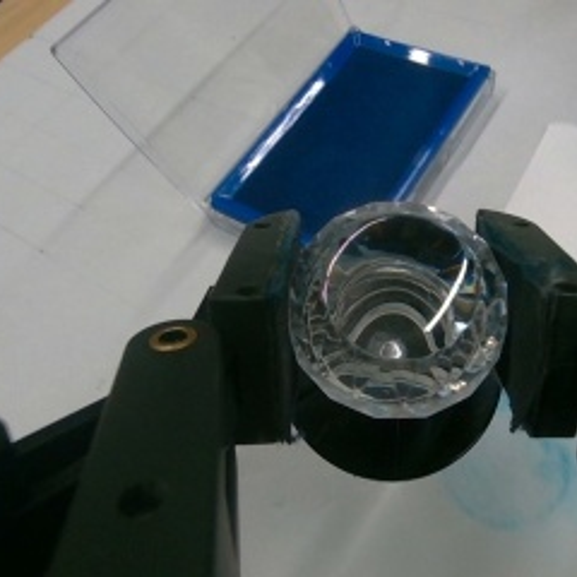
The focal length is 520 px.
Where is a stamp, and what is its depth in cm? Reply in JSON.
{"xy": [397, 316], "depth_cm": 9.8}
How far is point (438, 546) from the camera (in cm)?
17.8
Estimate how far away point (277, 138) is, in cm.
25.7
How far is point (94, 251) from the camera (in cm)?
25.8
